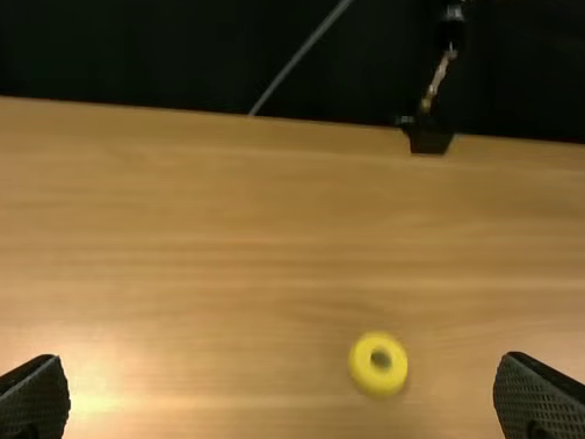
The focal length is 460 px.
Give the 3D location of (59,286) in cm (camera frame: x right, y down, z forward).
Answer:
(-19.7, 5.7, 37.6)

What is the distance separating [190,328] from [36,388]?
1.026 feet

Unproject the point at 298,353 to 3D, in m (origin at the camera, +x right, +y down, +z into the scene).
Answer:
(0.005, 0.111, 0.375)

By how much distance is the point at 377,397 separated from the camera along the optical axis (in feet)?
1.188

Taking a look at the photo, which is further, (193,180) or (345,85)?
(345,85)

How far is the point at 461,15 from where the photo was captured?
518 mm

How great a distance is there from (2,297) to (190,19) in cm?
37.7

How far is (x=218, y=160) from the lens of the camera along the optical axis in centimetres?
50.8

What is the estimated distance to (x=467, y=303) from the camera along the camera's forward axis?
1.437 feet

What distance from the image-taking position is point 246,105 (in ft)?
2.090

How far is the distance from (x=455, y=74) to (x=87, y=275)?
0.592 meters

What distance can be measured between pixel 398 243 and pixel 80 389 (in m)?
0.320

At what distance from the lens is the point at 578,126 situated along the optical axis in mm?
765

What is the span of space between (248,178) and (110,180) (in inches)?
5.68

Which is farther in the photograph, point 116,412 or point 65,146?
point 65,146

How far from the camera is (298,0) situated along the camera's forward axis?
22.18 inches

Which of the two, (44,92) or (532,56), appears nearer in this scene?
(44,92)

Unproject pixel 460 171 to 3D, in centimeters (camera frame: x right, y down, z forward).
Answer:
(20.8, -6.0, 57.0)

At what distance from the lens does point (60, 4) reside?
0.510 meters

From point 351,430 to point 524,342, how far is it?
0.632 ft

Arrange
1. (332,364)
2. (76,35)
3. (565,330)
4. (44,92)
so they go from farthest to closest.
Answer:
(44,92)
(76,35)
(565,330)
(332,364)

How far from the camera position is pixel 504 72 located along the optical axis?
697mm

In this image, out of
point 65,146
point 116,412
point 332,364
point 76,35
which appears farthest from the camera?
point 76,35
